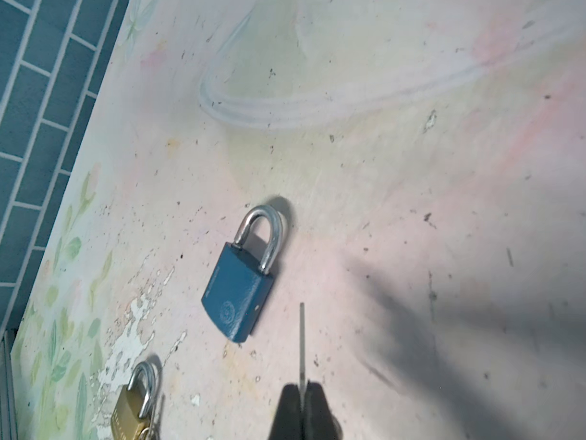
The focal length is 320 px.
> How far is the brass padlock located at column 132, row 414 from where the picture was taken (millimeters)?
About 208 millimeters.
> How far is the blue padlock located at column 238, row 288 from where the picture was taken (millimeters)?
About 160 millimeters.
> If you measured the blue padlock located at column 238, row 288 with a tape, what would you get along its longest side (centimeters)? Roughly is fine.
About 6 centimeters.
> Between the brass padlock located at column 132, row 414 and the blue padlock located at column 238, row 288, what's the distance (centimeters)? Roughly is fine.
About 13 centimeters.
